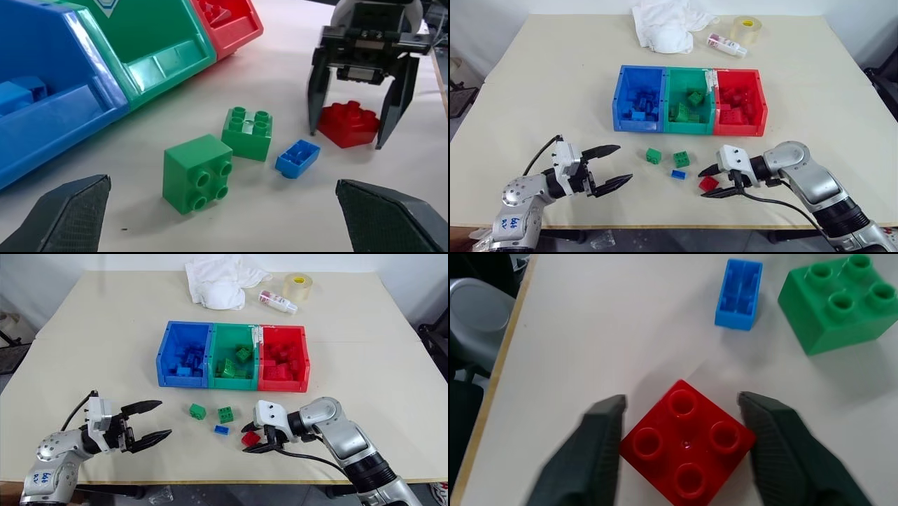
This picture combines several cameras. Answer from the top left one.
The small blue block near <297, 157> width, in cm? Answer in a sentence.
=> The true width of the small blue block near <297, 157> is 1.8 cm.
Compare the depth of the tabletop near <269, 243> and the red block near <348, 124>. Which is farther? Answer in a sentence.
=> Of the tabletop near <269, 243> and the red block near <348, 124>, the camera is farther from the red block.
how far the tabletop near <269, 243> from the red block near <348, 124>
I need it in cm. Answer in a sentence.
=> The distance from the tabletop near <269, 243> to the red block near <348, 124> is 12.3 cm.
